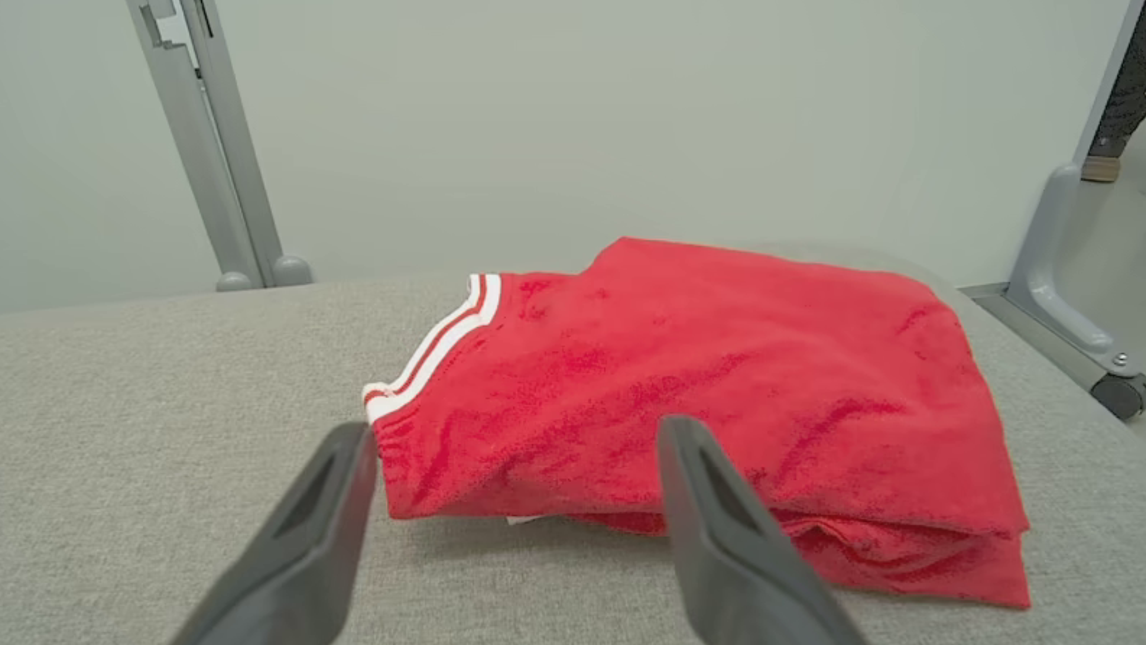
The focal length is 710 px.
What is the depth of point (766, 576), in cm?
7.9
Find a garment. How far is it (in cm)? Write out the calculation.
Location: (808, 355)
Endpoints: (409, 362), (1005, 450)
Apparent span = √((1005 - 409)² + (450 - 362)²) = 602 px
Actual span ≈ 20.2 cm
Distance = focal length × actual span / apparent span = 710 × 20.2 / 602 = 23.8 cm
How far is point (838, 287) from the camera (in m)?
0.284
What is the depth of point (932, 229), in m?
0.836
